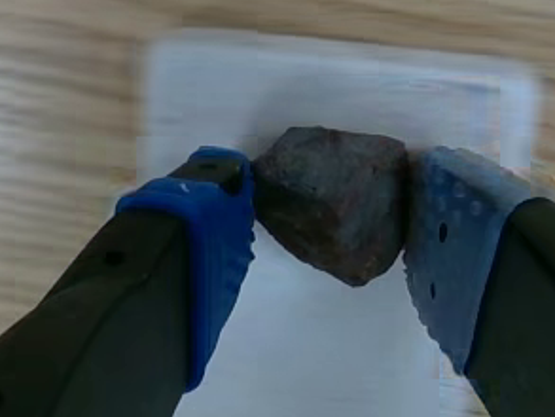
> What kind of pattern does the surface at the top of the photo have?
Wood grain
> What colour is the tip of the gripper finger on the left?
The left fingertip is bright blue.
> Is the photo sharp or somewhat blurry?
Somewhat blurry
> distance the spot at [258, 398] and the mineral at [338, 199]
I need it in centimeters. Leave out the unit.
4.3
